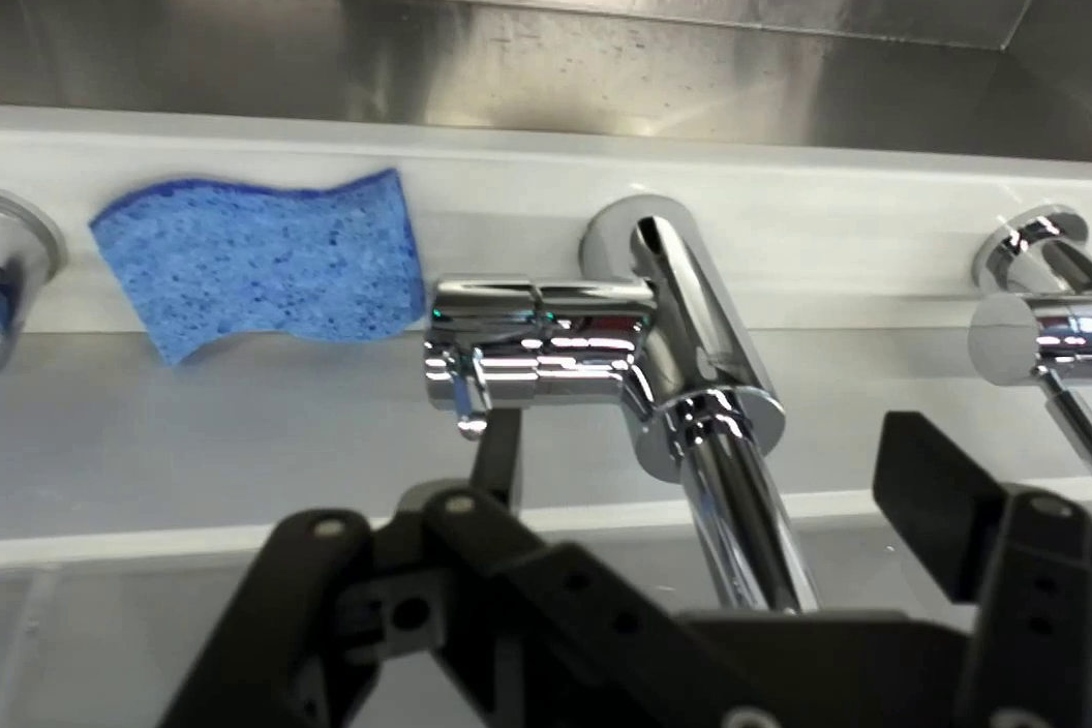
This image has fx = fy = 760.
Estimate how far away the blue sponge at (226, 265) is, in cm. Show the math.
True span: about 10.6 cm
Opposite edges: (118, 279), (414, 242)
Span in pixels = sqrt((414 - 118)^2 + (279 - 242)^2) = 298 px
Depth = focal length * true span / span in pixels = 760 * 10.6 / 298 = 27.0 cm
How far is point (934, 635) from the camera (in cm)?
9.3
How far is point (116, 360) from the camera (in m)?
0.311
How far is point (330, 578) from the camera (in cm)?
10.0
